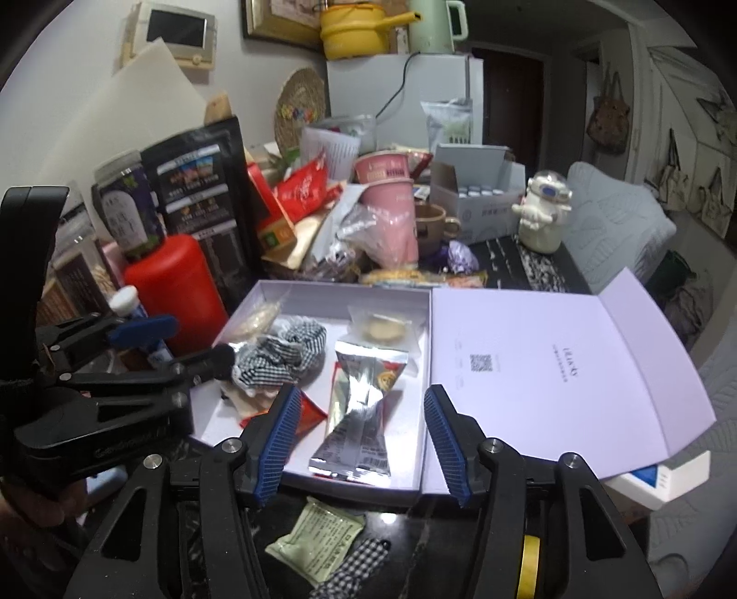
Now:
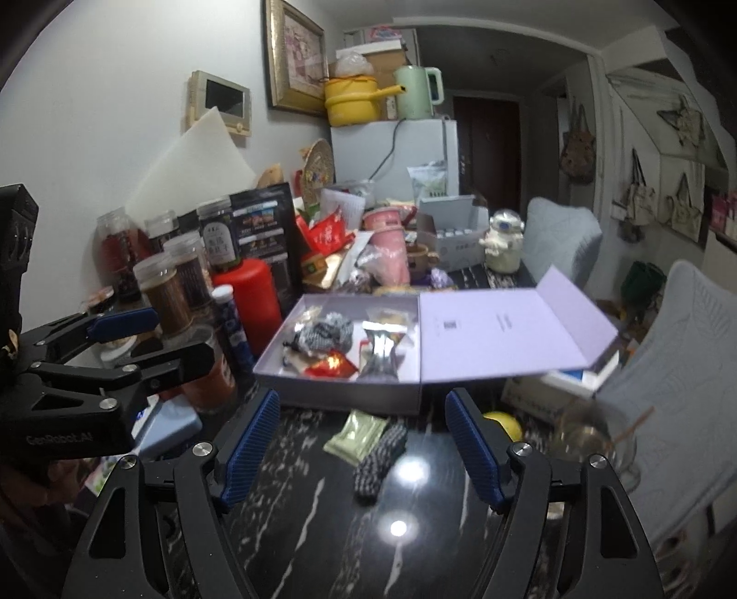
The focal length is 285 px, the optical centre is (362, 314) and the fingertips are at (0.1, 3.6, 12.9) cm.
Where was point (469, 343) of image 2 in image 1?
[511, 400]
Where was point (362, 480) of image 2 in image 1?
out of view
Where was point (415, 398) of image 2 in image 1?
[409, 497]
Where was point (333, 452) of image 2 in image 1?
[280, 559]
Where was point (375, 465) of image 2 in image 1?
[338, 596]
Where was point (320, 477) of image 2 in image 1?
[266, 583]
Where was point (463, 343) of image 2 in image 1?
[503, 400]
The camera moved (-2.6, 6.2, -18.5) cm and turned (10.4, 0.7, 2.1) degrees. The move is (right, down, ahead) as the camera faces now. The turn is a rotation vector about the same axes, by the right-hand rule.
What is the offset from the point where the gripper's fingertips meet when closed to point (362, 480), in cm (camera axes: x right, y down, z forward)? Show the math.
In image 1: out of view, so can't triangulate
Estimated depth ≈ 24.6 cm
Right of the camera ≈ -0.1 cm
Down from the camera ≈ 16.3 cm
Offset = (right, down, depth) - fingertips = (-0.1, 16.3, 24.6) - (0.1, 3.6, 12.9) = (-0.2, 12.7, 11.7) cm
Between the fingers? no
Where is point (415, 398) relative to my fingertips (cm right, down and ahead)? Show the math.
In image 1: (409, 497)
Lens distortion: too large to triangulate
Estimated depth ≈ 33.5 cm
Right of the camera ≈ 6.5 cm
Down from the camera ≈ 10.4 cm
Offset = (right, down, depth) - fingertips = (6.5, 10.4, 33.5) - (0.1, 3.6, 12.9) = (6.4, 6.8, 20.6) cm
Between the fingers? no
